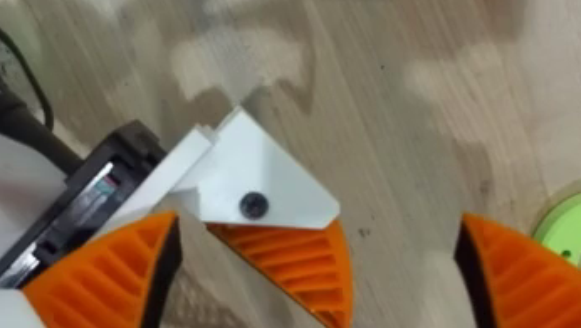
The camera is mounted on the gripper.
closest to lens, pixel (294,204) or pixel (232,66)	Pixel (294,204)
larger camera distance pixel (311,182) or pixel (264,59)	Pixel (264,59)
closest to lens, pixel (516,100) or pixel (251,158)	Pixel (251,158)
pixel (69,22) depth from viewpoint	38.6 cm
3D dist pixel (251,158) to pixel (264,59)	17.6 cm
